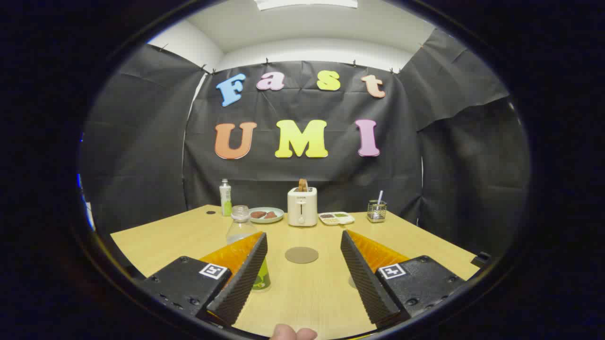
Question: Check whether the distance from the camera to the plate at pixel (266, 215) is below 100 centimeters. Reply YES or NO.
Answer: YES.

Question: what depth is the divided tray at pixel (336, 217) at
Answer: Around 67.8 centimeters.

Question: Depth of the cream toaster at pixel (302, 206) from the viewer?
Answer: Around 60.9 centimeters.

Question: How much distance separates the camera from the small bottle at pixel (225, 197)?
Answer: Around 66.5 centimeters.

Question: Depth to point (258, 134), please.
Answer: Around 96.3 centimeters.

